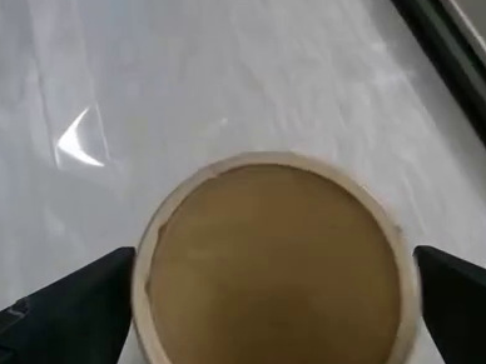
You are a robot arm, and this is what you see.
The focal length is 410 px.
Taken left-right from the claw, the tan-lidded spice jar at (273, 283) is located 0.4 centimetres to the left.
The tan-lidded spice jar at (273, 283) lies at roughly 9.5 centimetres from the camera.
